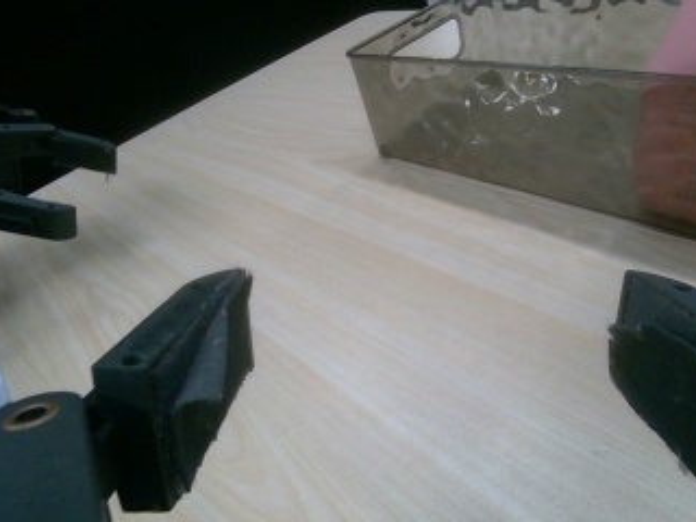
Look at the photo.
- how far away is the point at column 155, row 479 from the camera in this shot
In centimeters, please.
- 6.9 centimetres
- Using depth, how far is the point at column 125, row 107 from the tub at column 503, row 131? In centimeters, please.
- 83.5 centimetres
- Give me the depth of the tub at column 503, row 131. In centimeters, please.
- 24.7 centimetres
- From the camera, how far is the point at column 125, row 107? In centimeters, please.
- 89.2 centimetres
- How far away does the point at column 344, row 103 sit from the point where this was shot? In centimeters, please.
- 45.5 centimetres
